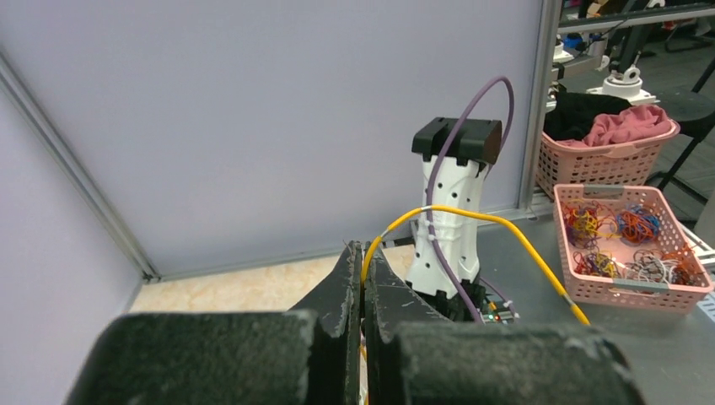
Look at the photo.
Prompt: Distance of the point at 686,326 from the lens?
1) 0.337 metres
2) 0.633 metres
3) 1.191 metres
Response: 2

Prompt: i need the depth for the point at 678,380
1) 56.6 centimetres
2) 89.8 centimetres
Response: 1

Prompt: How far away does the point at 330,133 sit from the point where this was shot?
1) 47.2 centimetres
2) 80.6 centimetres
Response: 2

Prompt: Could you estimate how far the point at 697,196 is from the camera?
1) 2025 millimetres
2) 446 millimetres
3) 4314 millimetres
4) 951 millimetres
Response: 1

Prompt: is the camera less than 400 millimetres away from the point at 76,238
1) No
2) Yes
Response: 1

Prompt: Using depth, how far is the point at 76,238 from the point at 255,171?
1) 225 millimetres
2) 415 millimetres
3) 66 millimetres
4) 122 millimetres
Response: 2

